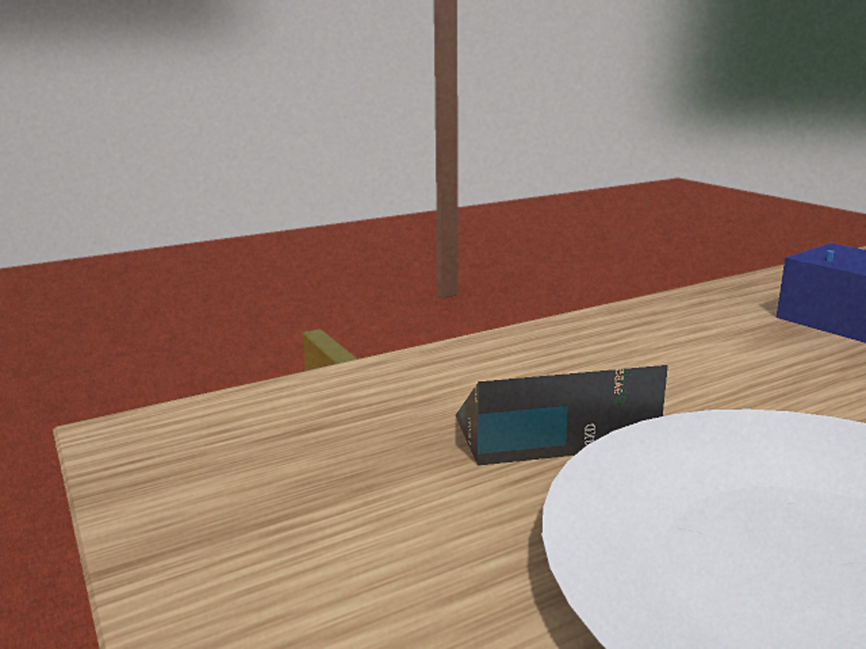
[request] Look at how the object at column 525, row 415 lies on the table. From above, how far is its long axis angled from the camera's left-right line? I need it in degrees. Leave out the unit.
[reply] 10
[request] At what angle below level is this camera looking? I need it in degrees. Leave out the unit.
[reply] 21
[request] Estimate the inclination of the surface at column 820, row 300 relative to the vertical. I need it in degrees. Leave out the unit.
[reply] 0
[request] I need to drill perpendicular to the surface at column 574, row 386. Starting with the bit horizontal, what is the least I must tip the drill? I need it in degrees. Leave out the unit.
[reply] 0
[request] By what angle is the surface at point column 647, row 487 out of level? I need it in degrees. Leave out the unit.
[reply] 20
